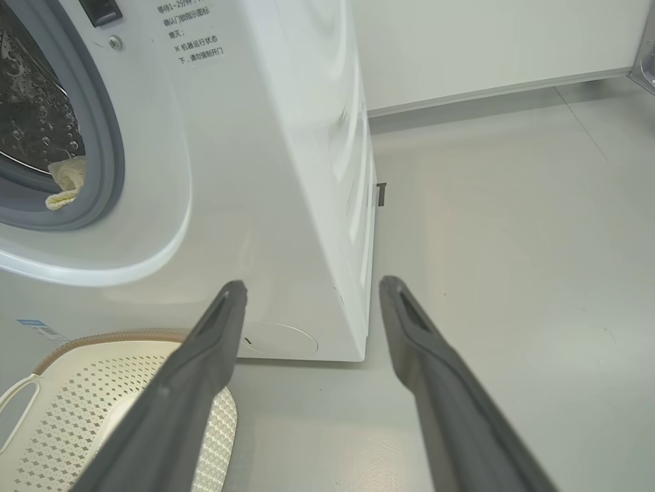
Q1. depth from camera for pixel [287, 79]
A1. about 204 mm

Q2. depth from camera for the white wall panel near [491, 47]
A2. about 624 mm

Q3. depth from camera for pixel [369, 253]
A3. about 512 mm

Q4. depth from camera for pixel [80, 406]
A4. about 444 mm

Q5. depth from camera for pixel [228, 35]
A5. about 168 mm

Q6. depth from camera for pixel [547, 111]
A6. about 724 mm

